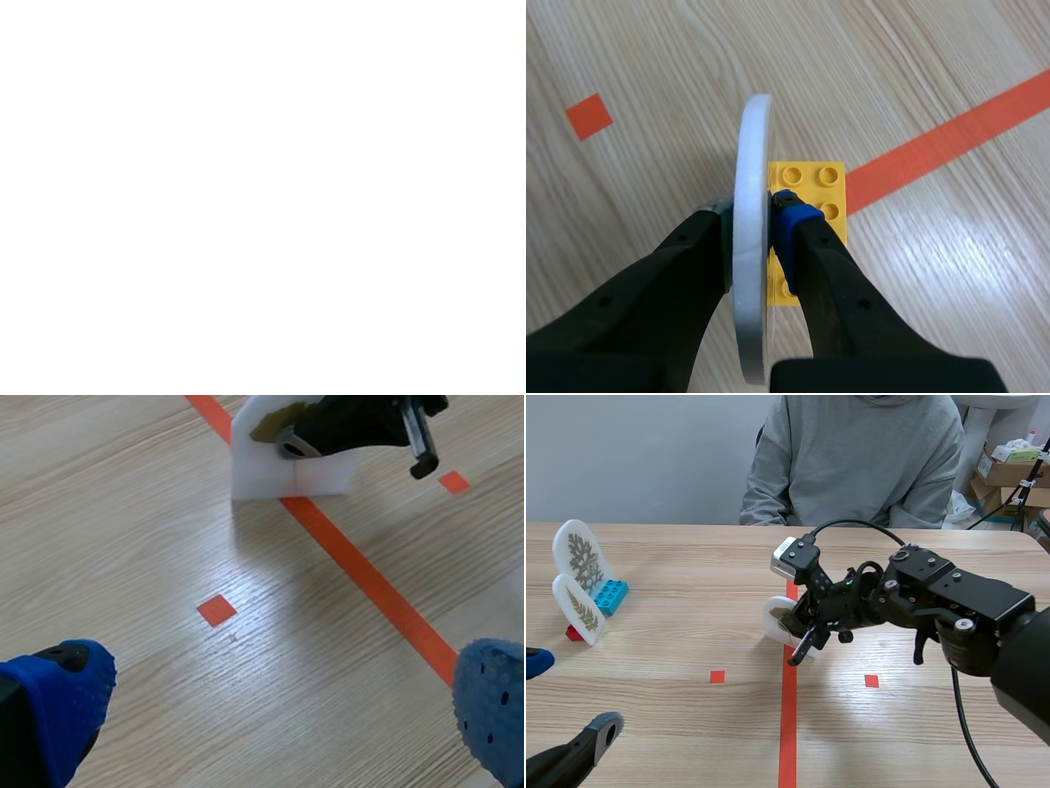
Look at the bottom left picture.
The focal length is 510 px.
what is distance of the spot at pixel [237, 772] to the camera 28.4 cm
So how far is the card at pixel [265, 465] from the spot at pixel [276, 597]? 9.5 cm
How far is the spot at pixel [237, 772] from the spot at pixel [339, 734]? 6.5 cm
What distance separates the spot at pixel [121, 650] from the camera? 32.5 cm
